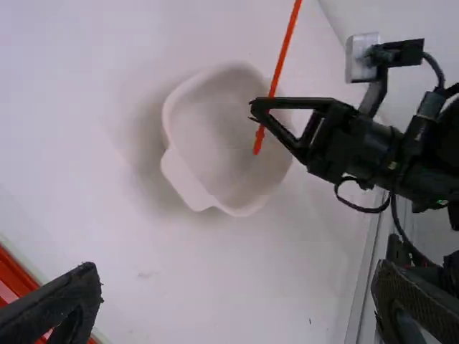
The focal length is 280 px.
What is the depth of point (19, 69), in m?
0.213
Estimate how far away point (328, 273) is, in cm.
41.3
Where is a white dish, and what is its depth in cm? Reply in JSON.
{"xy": [209, 164], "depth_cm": 31.2}
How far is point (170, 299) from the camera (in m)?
0.241
